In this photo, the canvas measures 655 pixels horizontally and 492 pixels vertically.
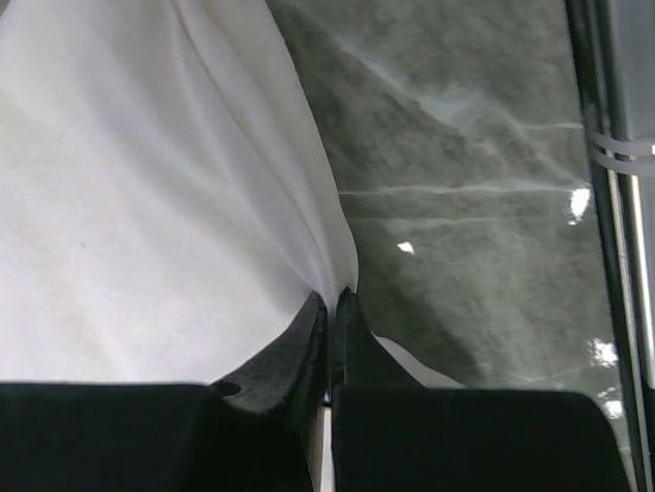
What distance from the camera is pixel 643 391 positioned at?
0.170 m

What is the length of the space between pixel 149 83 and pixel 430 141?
0.090 m

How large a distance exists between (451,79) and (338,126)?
39 mm

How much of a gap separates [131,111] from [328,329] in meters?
0.097

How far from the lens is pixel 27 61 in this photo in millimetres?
155

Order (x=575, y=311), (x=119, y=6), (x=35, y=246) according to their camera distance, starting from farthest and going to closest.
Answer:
(x=35, y=246), (x=575, y=311), (x=119, y=6)

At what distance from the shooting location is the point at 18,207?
0.182m

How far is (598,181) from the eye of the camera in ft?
0.472

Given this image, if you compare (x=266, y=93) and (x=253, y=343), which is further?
(x=253, y=343)

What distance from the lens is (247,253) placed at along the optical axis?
0.162 m

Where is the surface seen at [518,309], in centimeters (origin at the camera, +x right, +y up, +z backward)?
(7.1, -2.3, -16.9)

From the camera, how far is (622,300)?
15.8 centimetres

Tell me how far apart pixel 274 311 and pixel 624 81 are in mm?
132

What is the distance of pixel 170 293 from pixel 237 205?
50 millimetres

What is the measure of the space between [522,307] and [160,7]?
0.156 m

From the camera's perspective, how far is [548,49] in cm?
13.2

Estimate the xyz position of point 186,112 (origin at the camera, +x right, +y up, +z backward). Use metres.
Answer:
(-0.044, 0.042, -0.149)

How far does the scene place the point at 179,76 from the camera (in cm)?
14.7

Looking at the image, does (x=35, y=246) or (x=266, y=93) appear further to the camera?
(x=35, y=246)

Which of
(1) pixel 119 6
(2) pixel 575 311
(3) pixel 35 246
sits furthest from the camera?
(3) pixel 35 246

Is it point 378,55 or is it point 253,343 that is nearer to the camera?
point 378,55

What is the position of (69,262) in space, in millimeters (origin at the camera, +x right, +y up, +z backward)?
(-101, -7, -187)

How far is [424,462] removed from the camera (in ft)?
0.099
